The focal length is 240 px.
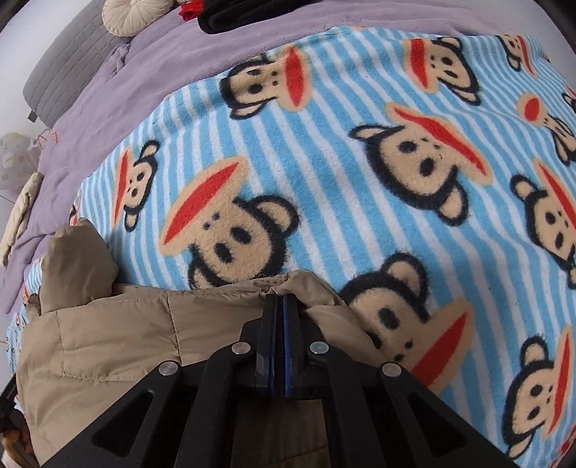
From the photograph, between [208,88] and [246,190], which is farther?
[208,88]

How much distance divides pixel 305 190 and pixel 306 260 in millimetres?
36

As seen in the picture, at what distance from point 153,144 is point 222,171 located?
3.99 inches

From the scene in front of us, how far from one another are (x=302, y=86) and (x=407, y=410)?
0.621 feet

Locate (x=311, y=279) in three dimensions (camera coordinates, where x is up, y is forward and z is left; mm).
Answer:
(-21, 105, -11)

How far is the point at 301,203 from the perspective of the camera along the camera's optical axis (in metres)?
0.12

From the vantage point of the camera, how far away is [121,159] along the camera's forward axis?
18.1 centimetres

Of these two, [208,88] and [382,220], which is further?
[208,88]

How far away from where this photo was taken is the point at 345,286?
0.333ft

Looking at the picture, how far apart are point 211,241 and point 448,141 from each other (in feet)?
0.49

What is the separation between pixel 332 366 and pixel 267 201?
0.275 ft

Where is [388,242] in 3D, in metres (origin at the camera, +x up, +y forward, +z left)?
(-0.003, 0.102, -0.046)

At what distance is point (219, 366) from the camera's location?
0.06m

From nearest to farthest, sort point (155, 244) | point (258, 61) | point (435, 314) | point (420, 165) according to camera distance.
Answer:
1. point (435, 314)
2. point (420, 165)
3. point (155, 244)
4. point (258, 61)

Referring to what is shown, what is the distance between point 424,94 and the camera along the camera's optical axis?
0.12 metres

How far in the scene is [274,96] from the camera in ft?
0.49

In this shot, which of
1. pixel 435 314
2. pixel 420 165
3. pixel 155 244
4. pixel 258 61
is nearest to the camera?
pixel 435 314

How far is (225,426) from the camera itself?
41 mm

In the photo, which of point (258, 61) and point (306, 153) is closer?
point (306, 153)

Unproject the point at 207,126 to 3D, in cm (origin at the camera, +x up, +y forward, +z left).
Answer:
(8.1, 15.4, 5.9)

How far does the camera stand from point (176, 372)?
0.06 m

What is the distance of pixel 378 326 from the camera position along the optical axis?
93 mm

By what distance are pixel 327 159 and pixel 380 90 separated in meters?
0.07
